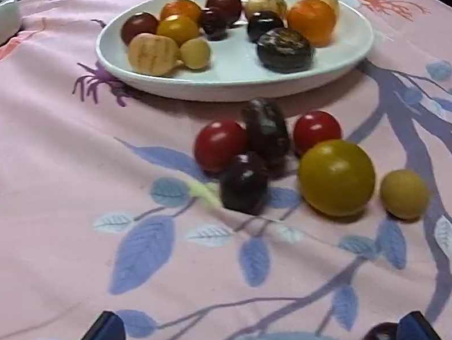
### If tape were laid horizontally from the left edge of the picture, which would it reach using less tape, the small tan fruit at (403, 193) or the big olive-yellow fruit at (335, 176)? Answer in JSON.
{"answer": "the big olive-yellow fruit"}

### If the small tan fruit at (403, 193) got shoved toward the big olive-yellow fruit at (335, 176), would it move to the right from the camera's view? Answer in JSON.
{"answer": "no"}

